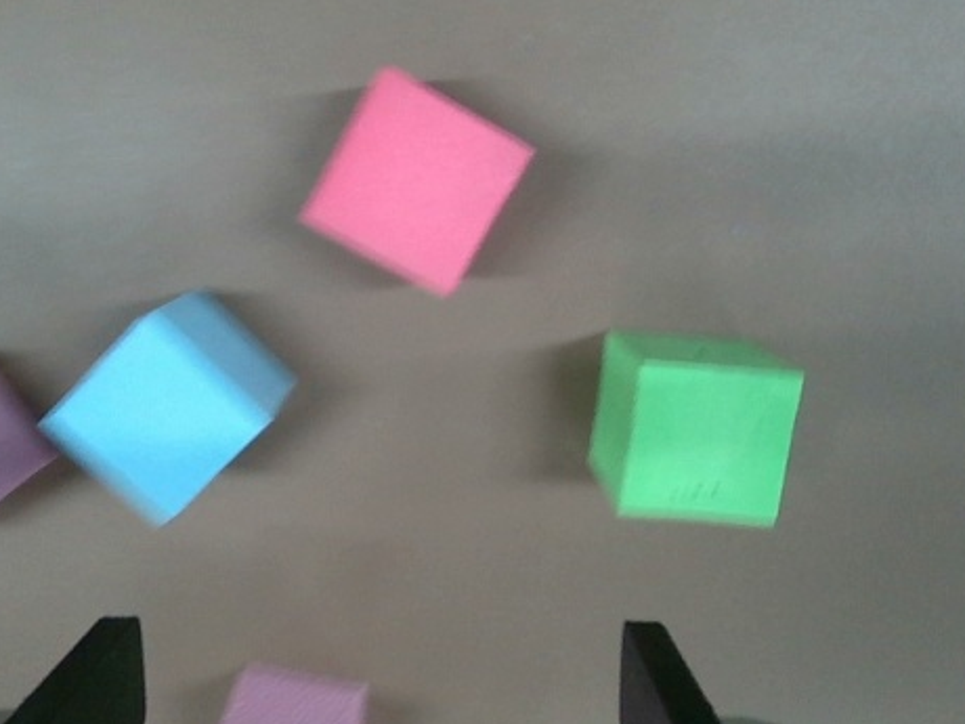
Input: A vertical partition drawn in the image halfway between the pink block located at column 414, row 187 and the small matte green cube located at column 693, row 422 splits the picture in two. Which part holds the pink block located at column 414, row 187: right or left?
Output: Left
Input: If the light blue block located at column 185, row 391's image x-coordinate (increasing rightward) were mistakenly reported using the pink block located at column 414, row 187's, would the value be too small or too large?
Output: Too large
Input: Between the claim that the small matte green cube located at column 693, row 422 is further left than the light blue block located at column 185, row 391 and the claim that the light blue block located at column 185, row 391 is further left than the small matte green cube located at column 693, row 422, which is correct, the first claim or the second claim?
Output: The second claim
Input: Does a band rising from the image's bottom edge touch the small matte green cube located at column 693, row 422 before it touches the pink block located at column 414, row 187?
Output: Yes
